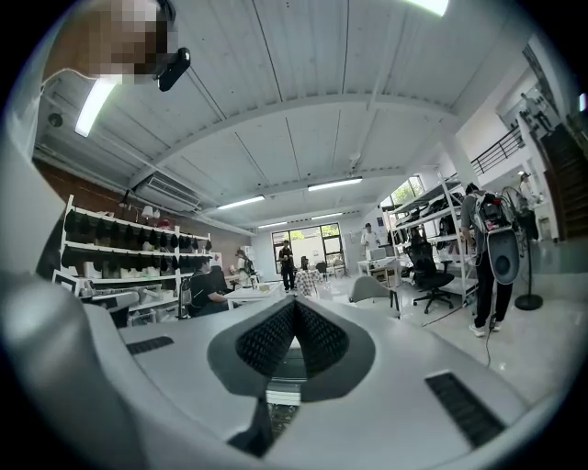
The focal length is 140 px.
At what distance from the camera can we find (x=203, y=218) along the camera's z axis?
3860 millimetres

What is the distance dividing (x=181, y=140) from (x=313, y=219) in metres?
4.588

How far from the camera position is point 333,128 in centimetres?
181.0

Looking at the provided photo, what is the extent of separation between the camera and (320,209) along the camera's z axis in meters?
5.186

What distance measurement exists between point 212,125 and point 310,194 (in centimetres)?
309.2

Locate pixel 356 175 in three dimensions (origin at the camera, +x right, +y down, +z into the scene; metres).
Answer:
(1.467, -1.331, 3.137)

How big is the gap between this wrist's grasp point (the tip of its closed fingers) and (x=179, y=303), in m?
2.394

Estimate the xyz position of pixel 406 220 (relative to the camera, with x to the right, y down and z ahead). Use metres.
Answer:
(2.553, -0.206, 2.717)

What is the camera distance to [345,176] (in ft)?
10.322

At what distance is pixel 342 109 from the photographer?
1.476 m

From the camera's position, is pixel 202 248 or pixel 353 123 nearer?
pixel 353 123

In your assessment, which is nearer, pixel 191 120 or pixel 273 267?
pixel 191 120

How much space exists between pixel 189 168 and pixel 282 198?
258.4cm

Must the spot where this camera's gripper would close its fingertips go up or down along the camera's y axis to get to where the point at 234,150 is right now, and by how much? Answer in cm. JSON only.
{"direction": "up", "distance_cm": 137.7}

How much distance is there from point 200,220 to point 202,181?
5.583 ft

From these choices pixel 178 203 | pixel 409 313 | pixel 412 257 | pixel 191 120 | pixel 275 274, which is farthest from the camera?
pixel 275 274

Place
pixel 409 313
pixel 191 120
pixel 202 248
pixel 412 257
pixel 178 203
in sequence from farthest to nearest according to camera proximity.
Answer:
pixel 202 248, pixel 178 203, pixel 412 257, pixel 409 313, pixel 191 120

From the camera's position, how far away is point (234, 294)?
65.77 inches

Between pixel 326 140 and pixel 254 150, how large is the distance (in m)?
1.222

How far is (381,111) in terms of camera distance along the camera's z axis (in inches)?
57.07

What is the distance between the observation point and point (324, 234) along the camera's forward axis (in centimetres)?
521.6

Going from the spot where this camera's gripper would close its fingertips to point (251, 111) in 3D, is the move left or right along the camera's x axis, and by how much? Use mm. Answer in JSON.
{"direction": "left", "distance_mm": 550}

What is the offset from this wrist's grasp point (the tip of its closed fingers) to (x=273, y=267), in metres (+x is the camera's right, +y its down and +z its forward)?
(-0.864, 1.377, 4.960)

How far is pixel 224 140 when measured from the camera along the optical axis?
1.771 metres

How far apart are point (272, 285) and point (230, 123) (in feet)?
7.565

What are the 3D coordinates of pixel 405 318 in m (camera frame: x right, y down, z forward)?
(1.680, 1.365, 1.585)

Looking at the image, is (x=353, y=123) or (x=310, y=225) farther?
(x=310, y=225)
